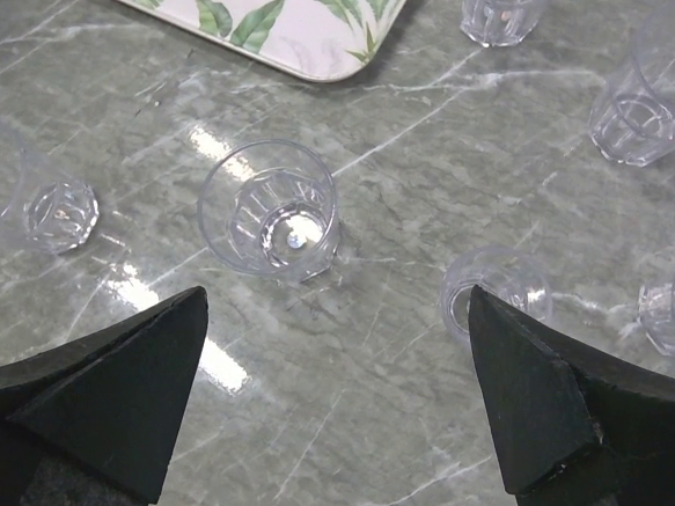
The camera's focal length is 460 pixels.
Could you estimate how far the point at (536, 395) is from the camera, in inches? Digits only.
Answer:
3.6
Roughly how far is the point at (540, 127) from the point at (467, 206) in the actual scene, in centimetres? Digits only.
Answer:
8.8
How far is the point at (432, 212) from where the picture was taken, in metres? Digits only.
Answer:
0.346
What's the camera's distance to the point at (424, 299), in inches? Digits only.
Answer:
13.1
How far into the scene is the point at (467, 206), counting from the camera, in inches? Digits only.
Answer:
13.5
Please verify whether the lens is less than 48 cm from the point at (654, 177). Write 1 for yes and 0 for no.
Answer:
1
